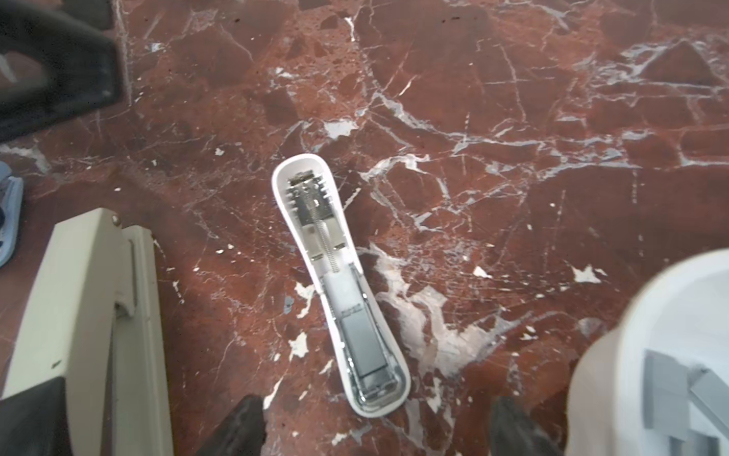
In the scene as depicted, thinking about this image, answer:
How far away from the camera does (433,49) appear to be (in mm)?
241

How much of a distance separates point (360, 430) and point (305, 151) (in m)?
0.145

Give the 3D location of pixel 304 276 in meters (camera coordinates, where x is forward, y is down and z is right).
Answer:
(0.181, 0.023, -0.031)

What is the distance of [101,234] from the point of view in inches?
6.26

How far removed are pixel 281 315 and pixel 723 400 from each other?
18.7 cm

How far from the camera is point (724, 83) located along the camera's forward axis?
0.672 ft

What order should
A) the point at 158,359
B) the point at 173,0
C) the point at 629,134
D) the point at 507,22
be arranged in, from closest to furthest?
the point at 158,359 → the point at 629,134 → the point at 507,22 → the point at 173,0

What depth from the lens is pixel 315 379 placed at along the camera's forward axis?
6.33 inches

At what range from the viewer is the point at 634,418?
9.7 cm

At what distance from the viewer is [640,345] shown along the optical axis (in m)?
0.103

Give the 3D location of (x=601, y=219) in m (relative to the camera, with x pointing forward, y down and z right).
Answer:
(0.178, -0.004, 0.124)

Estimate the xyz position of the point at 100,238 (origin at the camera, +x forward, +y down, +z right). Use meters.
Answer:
(0.156, 0.004, -0.117)

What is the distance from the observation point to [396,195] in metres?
0.195

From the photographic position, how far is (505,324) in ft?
0.531

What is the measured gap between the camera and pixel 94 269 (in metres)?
0.146

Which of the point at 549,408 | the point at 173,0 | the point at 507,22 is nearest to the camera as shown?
the point at 549,408

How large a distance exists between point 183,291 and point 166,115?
125 mm

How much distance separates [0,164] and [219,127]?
0.128 metres

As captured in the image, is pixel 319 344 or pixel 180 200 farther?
pixel 180 200

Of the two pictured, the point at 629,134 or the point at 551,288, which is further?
the point at 629,134

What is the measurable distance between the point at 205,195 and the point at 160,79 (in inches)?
4.40

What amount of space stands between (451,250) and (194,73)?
0.723ft

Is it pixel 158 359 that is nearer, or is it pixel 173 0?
pixel 158 359
